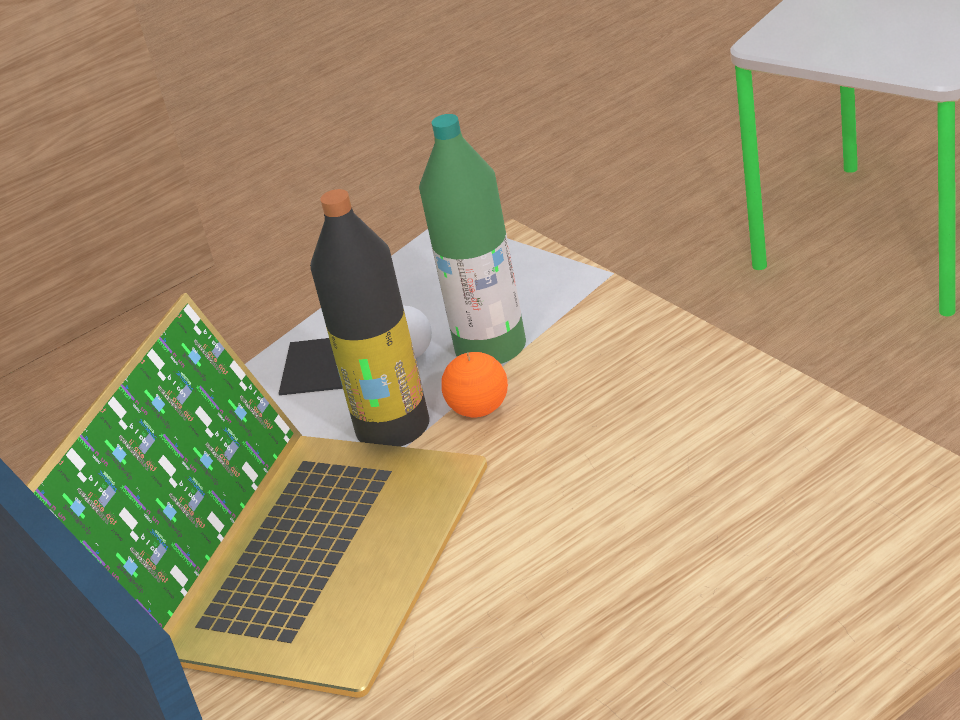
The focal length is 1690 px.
What width must the gripper clear to close on the bottle near (x=470, y=246)?
A: 0.09 m
B: 0.04 m
C: 0.38 m
D: 0.18 m
-> A
How far away from the viewer does the laptop sit?
A: 0.22 m
B: 0.45 m
C: 1.85 m
D: 0.91 m
-> C
Give me the depth of the bottle near (x=470, y=246).
A: 0.93 m
B: 1.92 m
-> B
